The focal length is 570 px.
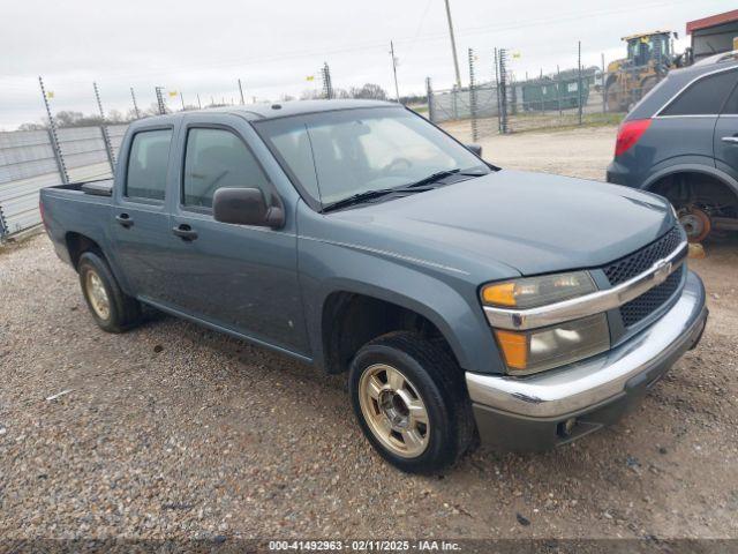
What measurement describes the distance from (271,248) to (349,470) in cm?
124

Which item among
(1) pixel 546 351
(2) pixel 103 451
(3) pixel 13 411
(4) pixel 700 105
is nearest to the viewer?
(1) pixel 546 351

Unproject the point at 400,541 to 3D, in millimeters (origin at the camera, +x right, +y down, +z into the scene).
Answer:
(138, 1150, 2498)

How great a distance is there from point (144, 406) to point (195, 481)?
1045 millimetres

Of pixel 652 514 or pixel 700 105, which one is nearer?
pixel 652 514

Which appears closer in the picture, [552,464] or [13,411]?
[552,464]

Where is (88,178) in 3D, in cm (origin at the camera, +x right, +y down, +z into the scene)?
(-700, -246, 1433)

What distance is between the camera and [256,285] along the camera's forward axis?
10.9 ft

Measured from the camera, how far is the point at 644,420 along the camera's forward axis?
3.11 m

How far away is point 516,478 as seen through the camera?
9.24 feet

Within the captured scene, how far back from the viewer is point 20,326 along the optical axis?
580 centimetres

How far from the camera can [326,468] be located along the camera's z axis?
303 centimetres

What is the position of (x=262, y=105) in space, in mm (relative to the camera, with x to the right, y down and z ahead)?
(-688, -1104, 3707)

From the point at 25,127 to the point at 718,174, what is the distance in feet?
68.3

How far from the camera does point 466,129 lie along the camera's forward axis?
27219mm

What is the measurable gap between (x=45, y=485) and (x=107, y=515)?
0.55m

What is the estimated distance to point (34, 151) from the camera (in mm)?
12250

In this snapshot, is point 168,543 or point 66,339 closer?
point 168,543

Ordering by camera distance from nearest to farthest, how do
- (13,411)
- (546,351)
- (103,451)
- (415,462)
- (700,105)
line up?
(546,351)
(415,462)
(103,451)
(13,411)
(700,105)

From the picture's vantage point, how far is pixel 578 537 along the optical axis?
2.41 metres

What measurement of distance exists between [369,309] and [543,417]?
111 centimetres

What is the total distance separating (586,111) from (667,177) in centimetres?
2193

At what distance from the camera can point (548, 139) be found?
18375 millimetres
